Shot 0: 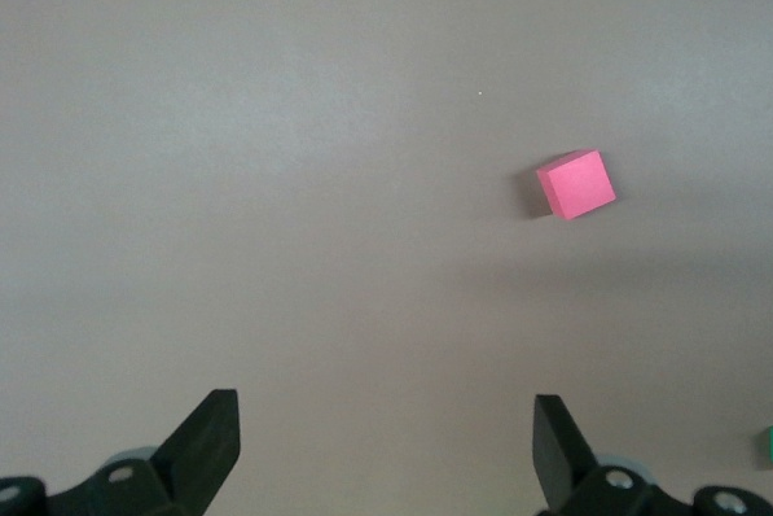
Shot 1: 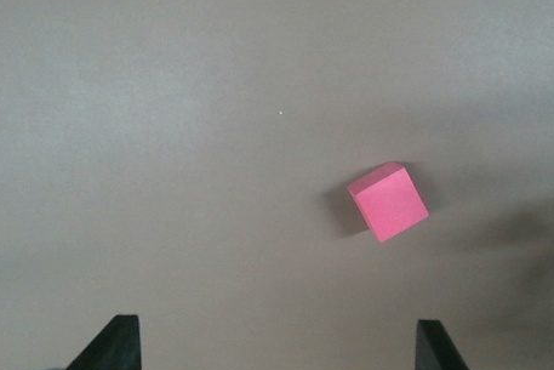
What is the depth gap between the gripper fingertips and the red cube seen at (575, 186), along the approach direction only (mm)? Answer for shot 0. 395 mm.
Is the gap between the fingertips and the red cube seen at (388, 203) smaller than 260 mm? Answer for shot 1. No.
